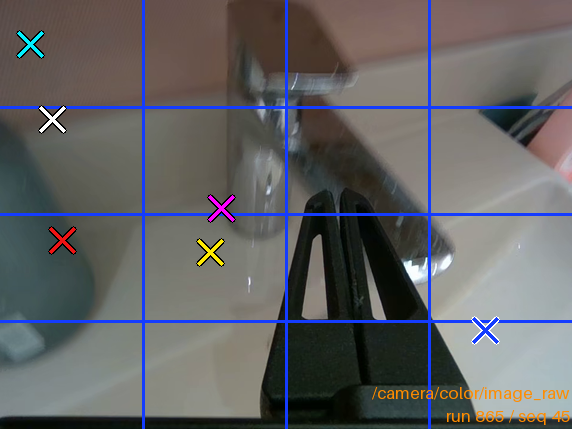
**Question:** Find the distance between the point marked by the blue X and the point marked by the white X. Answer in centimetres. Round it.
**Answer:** around 39 cm

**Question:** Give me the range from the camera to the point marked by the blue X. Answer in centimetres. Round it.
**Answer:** around 35 cm

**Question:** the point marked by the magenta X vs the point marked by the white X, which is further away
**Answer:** the point marked by the magenta X

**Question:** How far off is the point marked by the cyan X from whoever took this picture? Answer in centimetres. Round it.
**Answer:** around 21 cm

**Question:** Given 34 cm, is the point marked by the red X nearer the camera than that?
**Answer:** yes

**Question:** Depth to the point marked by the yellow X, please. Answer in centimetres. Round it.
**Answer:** around 31 cm

